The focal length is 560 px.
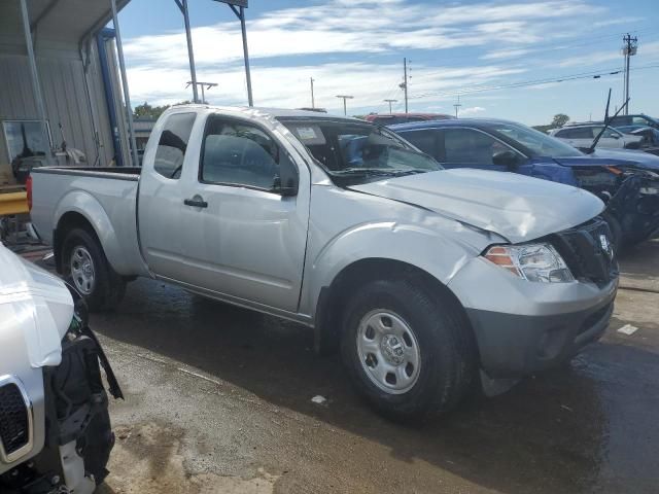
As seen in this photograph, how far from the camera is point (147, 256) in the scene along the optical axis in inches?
183

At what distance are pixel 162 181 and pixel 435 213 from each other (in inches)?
93.4

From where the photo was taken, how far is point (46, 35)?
14.8m

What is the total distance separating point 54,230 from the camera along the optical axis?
213 inches

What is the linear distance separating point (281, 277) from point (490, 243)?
141 cm

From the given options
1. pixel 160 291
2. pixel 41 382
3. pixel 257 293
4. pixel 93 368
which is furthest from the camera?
pixel 160 291

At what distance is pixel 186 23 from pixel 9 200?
530 centimetres

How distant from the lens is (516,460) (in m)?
2.87

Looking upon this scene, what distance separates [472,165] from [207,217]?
12.8 ft

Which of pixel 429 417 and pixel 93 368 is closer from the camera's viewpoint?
pixel 93 368

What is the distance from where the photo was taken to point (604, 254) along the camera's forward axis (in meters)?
3.32

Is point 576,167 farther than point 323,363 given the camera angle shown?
Yes

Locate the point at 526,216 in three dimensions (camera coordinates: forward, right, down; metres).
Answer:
(3.05, 1.08, -0.17)

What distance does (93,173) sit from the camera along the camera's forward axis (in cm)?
512

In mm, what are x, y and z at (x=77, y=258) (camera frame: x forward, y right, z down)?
(5355, -2417, 114)

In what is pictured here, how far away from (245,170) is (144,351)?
67.3 inches

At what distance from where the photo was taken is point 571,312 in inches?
113

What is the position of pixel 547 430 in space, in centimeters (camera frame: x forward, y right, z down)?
(314, 123, 103)

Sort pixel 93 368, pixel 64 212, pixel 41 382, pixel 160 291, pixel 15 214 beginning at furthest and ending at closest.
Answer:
pixel 15 214 > pixel 160 291 > pixel 64 212 > pixel 93 368 > pixel 41 382

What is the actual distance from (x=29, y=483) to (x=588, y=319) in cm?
276

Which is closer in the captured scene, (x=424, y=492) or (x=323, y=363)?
(x=424, y=492)

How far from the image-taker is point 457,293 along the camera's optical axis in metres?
2.87

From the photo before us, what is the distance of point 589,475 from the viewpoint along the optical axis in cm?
272
